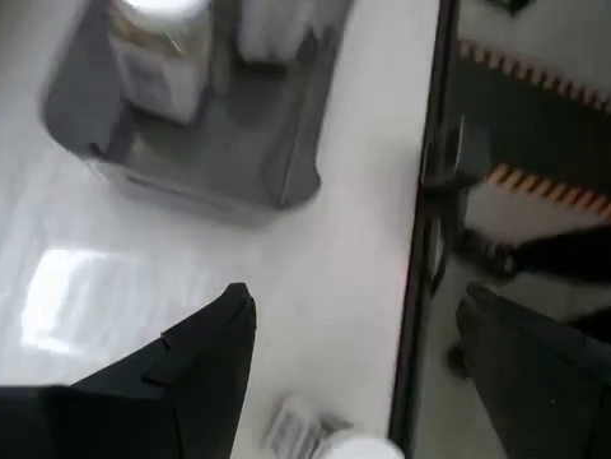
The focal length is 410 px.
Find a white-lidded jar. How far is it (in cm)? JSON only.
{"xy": [162, 29], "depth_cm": 19.4}
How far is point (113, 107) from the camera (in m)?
0.269
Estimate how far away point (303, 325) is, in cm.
28.7
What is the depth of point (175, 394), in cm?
6.0
